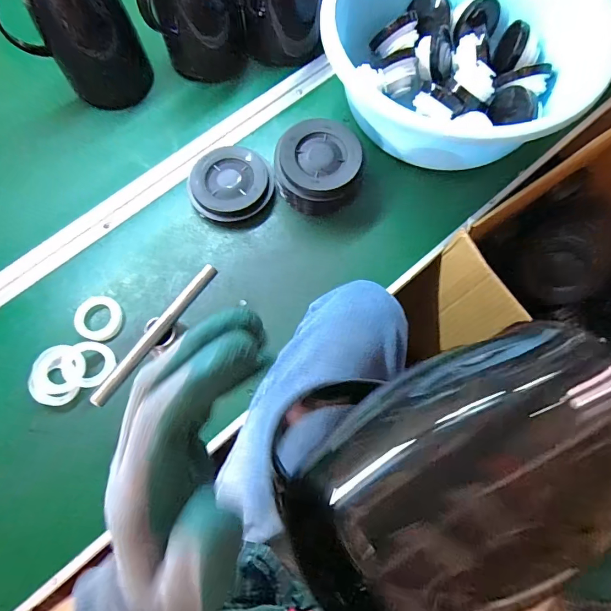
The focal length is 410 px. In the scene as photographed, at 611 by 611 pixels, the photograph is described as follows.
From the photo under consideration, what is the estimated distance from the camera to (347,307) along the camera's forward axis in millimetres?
408

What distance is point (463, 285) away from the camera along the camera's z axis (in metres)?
0.541

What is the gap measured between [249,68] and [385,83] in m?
0.232

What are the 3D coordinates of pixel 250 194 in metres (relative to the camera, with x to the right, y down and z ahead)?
(-0.078, -0.158, 0.574)

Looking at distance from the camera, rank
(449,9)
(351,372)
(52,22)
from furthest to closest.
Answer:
(449,9), (52,22), (351,372)

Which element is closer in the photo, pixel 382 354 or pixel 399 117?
pixel 382 354

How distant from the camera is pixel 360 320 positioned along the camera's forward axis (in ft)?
1.312

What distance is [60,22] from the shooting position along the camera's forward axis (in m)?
0.544

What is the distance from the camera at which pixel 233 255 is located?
573 mm

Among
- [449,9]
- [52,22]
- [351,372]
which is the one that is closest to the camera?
[351,372]

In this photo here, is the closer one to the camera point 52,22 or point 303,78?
point 52,22

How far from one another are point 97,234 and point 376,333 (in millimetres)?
426

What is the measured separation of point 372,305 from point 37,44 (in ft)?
1.934

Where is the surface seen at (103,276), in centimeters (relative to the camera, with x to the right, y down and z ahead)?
(-27.9, -4.0, 55.9)

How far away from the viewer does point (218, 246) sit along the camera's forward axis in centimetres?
57.4

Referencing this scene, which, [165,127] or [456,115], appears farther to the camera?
[165,127]

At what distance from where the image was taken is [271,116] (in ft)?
2.109

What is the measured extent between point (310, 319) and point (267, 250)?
0.191 metres

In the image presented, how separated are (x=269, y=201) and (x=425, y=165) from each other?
0.231 meters

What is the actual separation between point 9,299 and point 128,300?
16.6 centimetres

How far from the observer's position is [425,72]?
619mm

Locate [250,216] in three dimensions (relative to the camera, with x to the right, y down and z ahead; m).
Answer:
(-0.079, -0.128, 0.580)

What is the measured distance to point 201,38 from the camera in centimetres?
61.5
